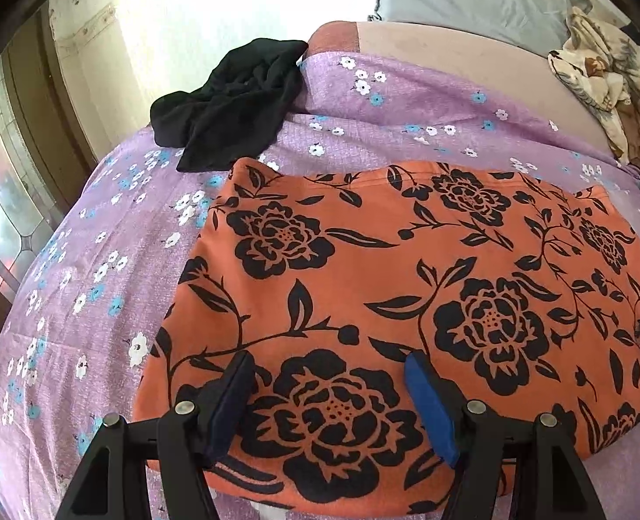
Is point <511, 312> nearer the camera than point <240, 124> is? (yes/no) Yes
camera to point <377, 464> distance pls 75mm
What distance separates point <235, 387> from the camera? 85mm
